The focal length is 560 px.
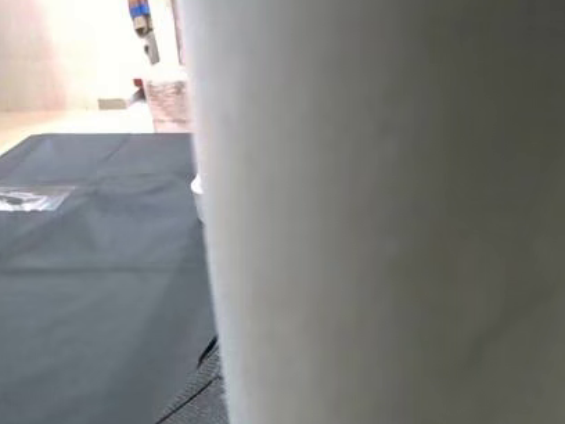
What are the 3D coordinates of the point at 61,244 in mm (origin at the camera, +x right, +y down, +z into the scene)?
(-196, 30, 528)

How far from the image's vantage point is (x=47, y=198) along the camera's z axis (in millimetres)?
620

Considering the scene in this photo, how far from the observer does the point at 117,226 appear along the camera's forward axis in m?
0.550

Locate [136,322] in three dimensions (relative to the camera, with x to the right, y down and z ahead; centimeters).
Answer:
(-10.4, 7.9, 41.5)

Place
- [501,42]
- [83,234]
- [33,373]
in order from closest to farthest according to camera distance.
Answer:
[501,42], [33,373], [83,234]

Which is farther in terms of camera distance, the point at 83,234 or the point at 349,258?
the point at 83,234

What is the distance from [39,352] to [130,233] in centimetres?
16.2

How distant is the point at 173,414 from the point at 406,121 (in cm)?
5.2

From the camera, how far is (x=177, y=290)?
0.446 meters

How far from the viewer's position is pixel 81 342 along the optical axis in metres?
0.400

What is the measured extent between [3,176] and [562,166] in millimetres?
733

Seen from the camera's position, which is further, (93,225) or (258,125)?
(93,225)

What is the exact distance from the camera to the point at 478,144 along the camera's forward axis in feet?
0.131

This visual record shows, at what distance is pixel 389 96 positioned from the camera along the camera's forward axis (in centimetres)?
4.0

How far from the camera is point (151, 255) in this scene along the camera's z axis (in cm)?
49.7

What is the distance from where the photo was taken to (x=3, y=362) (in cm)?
39.0

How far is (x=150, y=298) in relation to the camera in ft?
1.441

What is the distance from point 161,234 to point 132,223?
4.1 cm

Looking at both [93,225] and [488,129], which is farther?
[93,225]

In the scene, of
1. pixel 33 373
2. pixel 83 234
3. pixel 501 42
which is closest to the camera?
pixel 501 42

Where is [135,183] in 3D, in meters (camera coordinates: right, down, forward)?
(-0.161, -0.030, 0.643)

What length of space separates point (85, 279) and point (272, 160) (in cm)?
45.8
